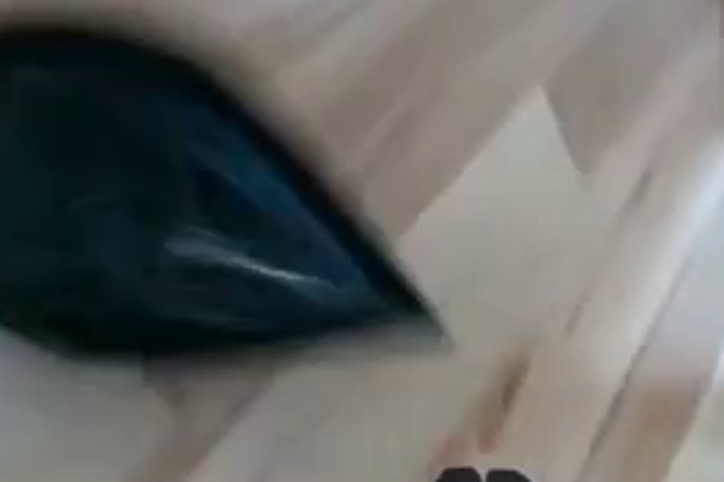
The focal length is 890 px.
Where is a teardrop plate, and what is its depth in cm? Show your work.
Pixel: (133, 234)
Edge pixels: (160, 47), (160, 354)
Apparent size = 354 − 47 = 307 px
Real size ≈ 5.0 cm
Depth = focal length × real size / apparent size = 890 × 5.0 / 307 = 14.5 cm
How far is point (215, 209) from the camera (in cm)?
15.0
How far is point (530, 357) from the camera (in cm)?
23.2
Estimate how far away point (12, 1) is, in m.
0.13
